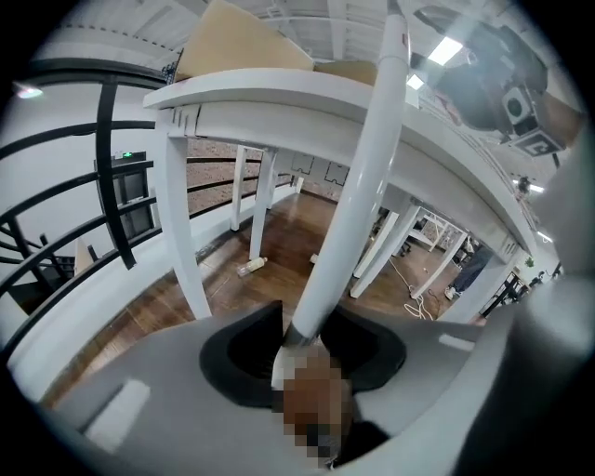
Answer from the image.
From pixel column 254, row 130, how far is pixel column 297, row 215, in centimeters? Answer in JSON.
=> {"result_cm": 173}
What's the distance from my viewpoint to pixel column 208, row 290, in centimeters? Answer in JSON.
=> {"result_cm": 65}
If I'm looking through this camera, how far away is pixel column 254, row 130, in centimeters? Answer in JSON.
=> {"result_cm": 14}
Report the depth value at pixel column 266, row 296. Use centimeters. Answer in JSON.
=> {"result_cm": 73}
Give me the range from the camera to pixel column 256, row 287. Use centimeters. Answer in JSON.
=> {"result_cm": 76}
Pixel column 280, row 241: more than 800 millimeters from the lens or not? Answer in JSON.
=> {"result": true}
